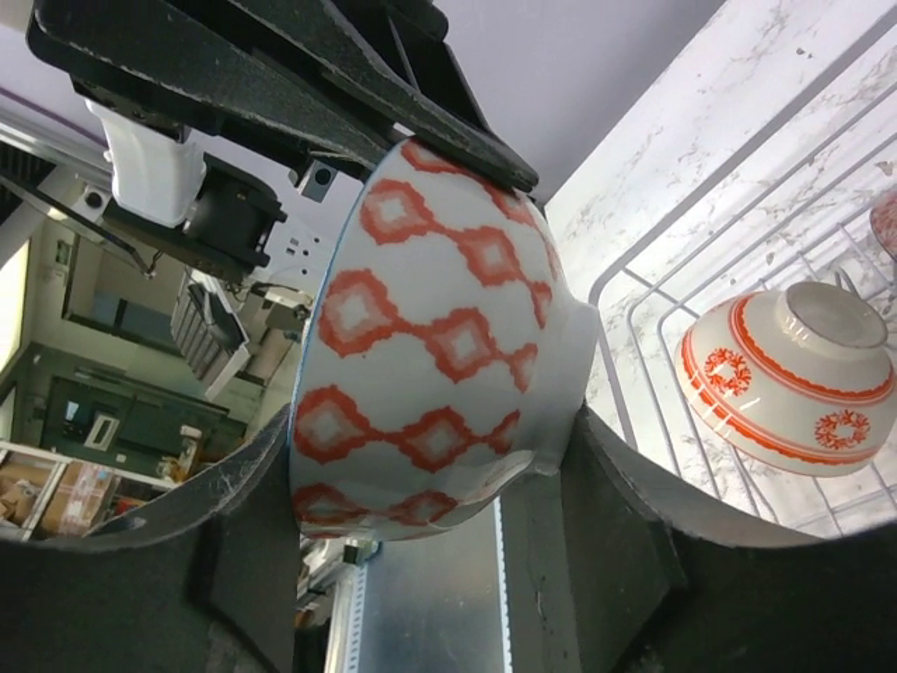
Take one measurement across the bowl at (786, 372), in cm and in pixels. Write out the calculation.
Real size ≈ 9.5 cm
Opposite edges: (771, 290), (802, 472)
Size in pixels = √((802 − 771)² + (472 − 290)²) = 185 px
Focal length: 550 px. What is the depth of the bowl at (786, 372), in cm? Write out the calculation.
Distance = focal length × real size ÷ size in pixels = 550 × 9.5 ÷ 185 = 28.2 cm
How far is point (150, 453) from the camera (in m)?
5.158
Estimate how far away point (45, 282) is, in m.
4.718
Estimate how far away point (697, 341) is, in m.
0.303
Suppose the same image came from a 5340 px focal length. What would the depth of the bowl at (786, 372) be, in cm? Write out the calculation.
Distance = focal length × real size ÷ size in pixels = 5340 × 9.5 ÷ 185 = 274.2 cm
